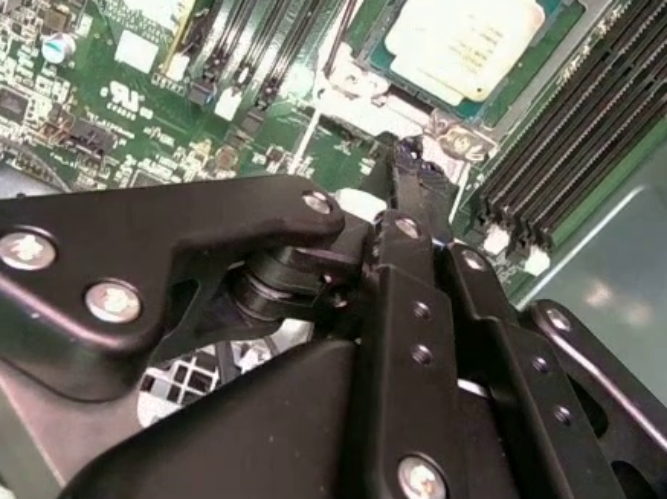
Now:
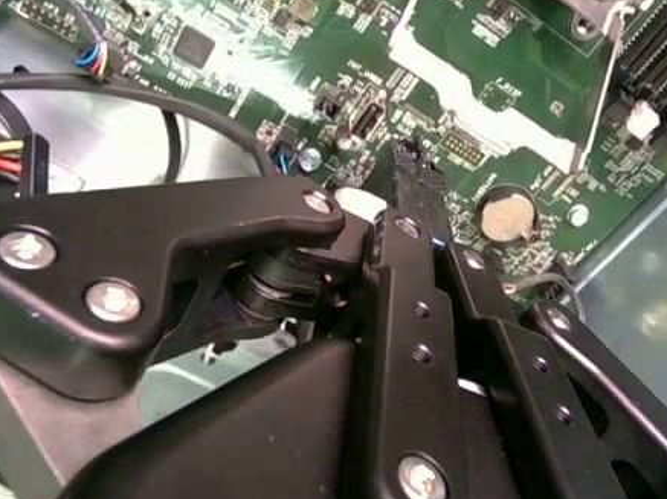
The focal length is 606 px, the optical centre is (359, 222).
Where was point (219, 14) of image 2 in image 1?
[163, 164]
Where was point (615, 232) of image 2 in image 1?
hidden
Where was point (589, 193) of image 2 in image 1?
hidden
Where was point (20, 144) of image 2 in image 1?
hidden
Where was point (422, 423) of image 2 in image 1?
on the gripper
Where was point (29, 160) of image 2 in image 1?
hidden
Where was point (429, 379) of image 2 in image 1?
on the gripper
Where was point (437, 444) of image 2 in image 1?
on the gripper
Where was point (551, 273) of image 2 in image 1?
hidden
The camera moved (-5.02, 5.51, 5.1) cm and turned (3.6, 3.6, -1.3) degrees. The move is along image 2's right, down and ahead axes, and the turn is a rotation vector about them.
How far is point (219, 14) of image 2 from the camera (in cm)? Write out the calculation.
Match in image 1: (163, 164)
Lens distortion: small
Without the rotation = (163, 164) rotated by (-3.6, -3.6, 1.3) degrees = (122, 196)
Disparity in y = 196 - 14 = 182 px
Pixels from centre = 196 - 222 = -26 px
Depth = (focal length * move down - pixels from centre * move ahead) / disparity = (606 * 5.51 - (-26) * 5.1) / 182 = (3339.06 - (-132.6)) / 182 = 3471.66 / 182 = 19.1 cm
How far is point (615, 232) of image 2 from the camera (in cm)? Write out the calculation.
Match in image 1: hidden, so can't triangulate
Depth by eye: about 22.8 cm
